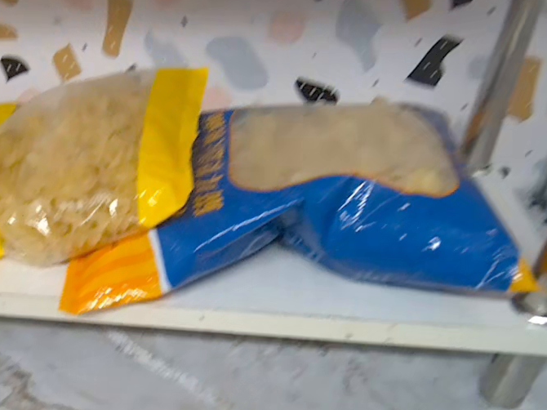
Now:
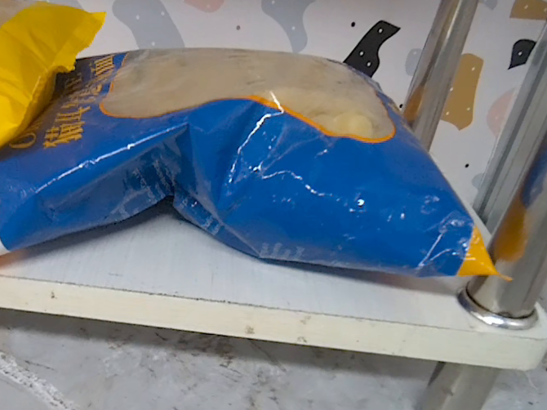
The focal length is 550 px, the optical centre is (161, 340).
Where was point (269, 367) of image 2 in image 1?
[358, 356]
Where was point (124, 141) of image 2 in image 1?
[256, 211]
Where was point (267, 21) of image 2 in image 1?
[340, 47]
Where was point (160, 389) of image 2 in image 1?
[275, 377]
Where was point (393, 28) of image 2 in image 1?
[456, 42]
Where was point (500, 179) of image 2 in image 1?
out of view
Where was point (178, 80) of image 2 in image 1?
[286, 148]
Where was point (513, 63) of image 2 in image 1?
out of view
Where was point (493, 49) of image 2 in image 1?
out of view
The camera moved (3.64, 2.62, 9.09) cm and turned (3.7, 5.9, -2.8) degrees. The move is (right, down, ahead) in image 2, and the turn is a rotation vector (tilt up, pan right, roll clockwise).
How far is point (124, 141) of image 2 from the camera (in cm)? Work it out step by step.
In image 1: (256, 211)
Lens distortion: small, but non-square pixels can throw off triangulation
Estimated depth: about 20.3 cm
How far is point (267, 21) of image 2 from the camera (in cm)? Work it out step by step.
In image 1: (340, 47)
Lens distortion: small, but non-square pixels can throw off triangulation
Estimated depth: about 42.2 cm
